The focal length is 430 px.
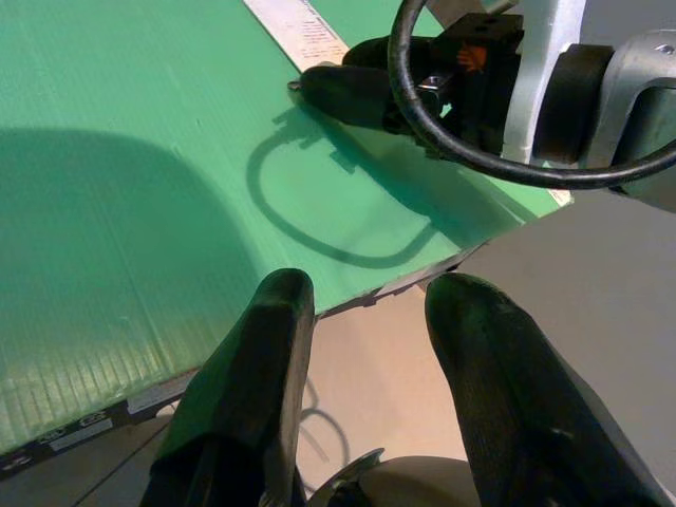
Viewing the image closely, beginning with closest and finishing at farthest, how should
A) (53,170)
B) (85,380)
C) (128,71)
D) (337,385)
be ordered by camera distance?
(85,380) < (53,170) < (128,71) < (337,385)

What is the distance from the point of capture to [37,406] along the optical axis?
4.75 inches

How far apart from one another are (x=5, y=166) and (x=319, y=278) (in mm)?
118

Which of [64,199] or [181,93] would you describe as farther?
[181,93]

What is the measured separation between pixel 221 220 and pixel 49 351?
7.3cm

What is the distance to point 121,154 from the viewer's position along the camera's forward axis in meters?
0.167

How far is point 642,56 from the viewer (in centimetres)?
14.5

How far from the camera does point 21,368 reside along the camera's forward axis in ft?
0.403

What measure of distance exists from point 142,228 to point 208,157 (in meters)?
0.045

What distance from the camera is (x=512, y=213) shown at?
0.809 feet

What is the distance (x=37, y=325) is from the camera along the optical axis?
129 millimetres

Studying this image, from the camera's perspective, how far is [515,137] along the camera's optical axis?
0.548 ft

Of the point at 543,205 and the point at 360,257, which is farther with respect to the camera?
the point at 543,205

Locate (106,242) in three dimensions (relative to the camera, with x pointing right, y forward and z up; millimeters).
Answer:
(-82, 148, 4)

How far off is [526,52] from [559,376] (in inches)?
5.22

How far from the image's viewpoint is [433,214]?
8.73 inches

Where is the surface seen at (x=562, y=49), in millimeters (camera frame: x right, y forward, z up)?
(81, 156, 75)

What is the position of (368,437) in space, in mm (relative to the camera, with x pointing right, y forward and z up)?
(43, 735, -315)

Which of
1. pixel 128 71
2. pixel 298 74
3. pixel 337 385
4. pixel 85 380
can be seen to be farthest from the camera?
pixel 337 385

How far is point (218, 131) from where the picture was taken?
0.192m

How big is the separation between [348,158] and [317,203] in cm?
3.5

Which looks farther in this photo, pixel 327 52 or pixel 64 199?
pixel 327 52

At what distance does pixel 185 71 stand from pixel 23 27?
6.3cm
